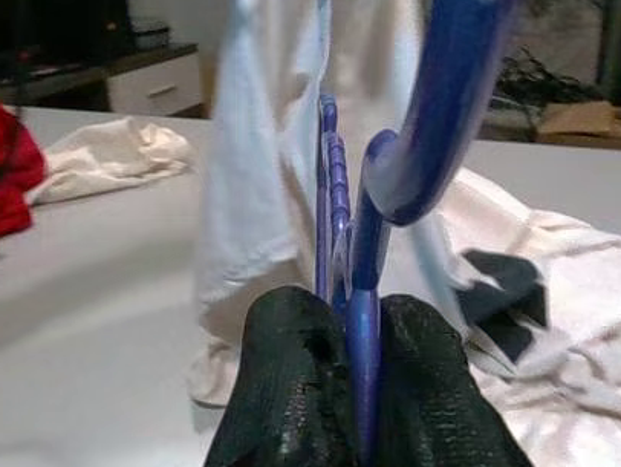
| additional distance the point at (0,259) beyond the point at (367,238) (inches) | 18 |
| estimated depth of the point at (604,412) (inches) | 12 |
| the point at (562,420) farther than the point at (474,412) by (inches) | 9 |
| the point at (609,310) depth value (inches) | 14 |
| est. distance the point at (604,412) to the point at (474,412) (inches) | 11 |
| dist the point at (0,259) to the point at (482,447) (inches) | 22 |
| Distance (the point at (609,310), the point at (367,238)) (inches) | 12 |
